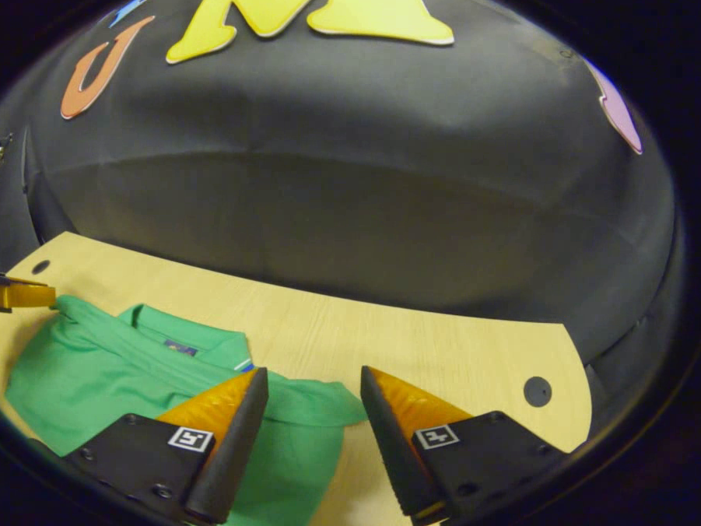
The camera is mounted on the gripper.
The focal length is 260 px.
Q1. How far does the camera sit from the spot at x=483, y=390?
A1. ~20.7 cm

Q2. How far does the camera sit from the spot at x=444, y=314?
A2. ~31.3 cm

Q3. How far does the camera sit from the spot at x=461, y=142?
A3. ~19.3 cm

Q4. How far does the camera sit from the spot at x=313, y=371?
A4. ~21.2 cm

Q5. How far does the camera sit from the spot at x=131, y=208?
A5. ~26.9 cm

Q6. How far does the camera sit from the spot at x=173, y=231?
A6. ~29.1 cm

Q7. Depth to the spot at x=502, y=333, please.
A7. ~28.8 cm

